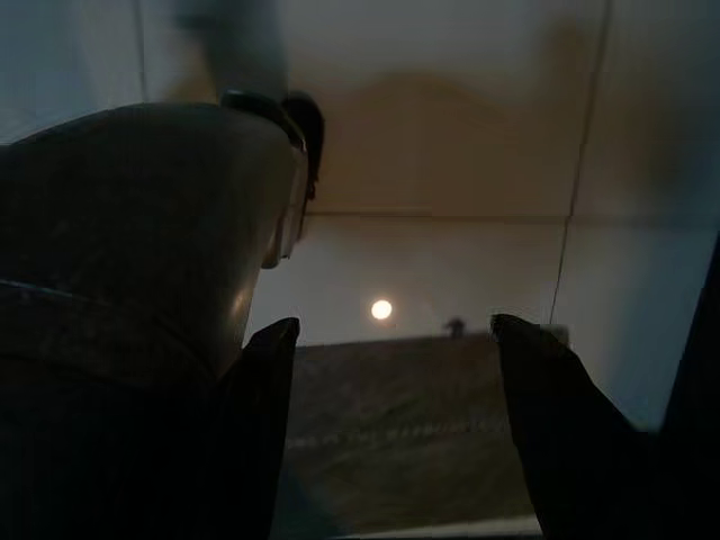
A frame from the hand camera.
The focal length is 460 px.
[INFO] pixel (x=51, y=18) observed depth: 523 millimeters
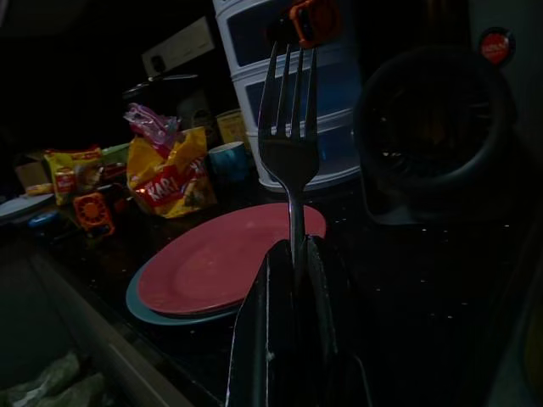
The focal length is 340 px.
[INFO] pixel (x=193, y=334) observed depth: 288 millimeters
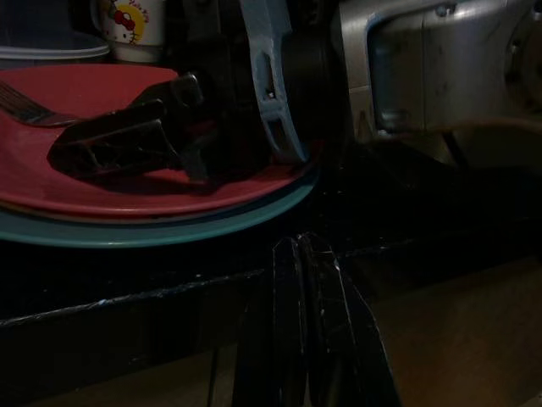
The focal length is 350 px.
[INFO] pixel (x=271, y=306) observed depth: 74 millimeters
